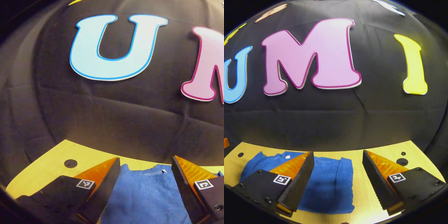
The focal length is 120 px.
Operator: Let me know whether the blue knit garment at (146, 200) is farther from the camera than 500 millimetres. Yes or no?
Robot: No
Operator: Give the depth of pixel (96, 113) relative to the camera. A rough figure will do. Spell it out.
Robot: Four hundred three millimetres
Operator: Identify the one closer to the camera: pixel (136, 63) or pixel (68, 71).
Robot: Pixel (136, 63)
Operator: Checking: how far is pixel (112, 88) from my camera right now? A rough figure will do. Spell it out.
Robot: Three hundred fifty-four millimetres
